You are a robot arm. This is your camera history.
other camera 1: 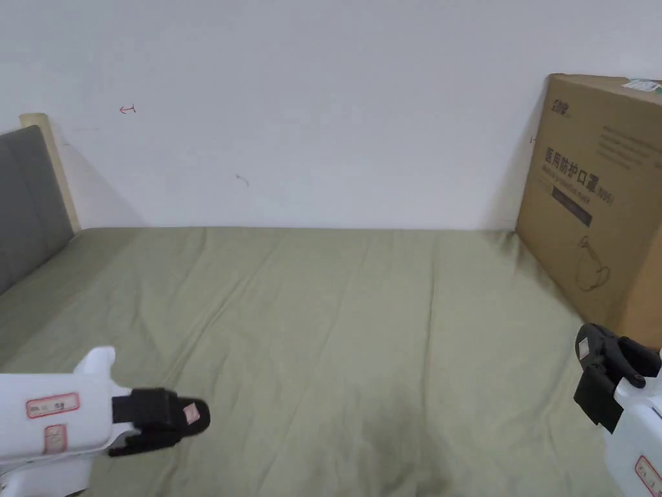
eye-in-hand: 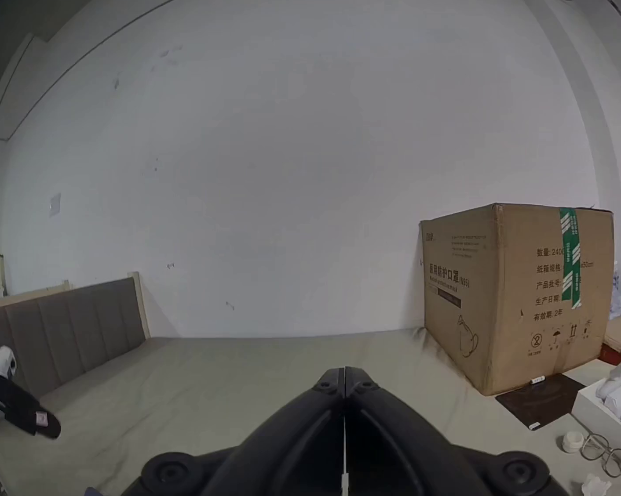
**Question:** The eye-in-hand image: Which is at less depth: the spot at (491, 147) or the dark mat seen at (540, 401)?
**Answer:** The dark mat seen at (540, 401)

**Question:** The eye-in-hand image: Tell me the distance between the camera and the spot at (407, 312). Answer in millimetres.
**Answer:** 1079 mm

